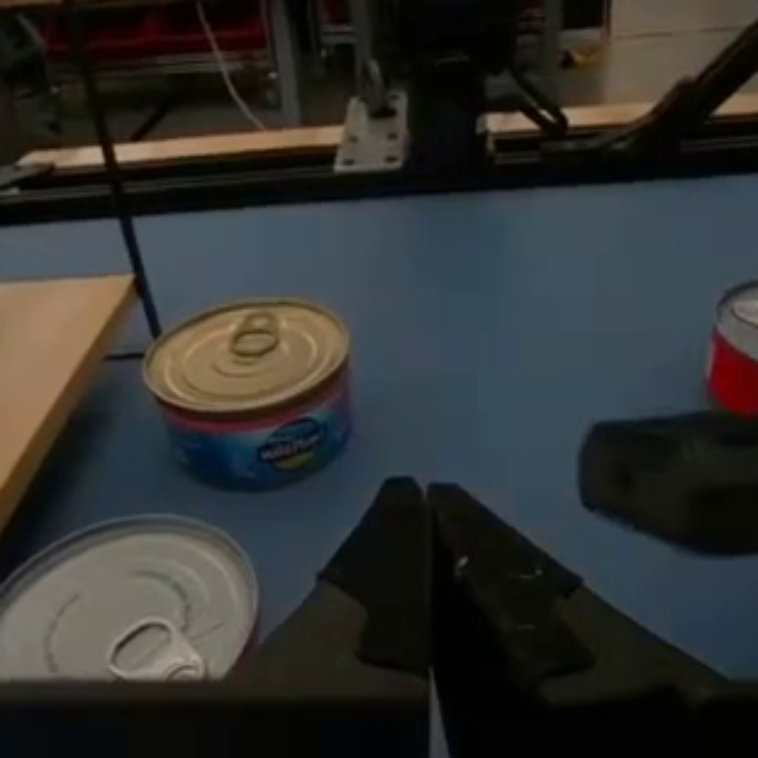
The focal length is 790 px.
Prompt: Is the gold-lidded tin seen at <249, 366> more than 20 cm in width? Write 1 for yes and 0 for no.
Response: 0

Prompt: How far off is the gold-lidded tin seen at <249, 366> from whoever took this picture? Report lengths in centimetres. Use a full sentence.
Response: The estimated depth of the gold-lidded tin seen at <249, 366> from the camera is 32.3 cm.

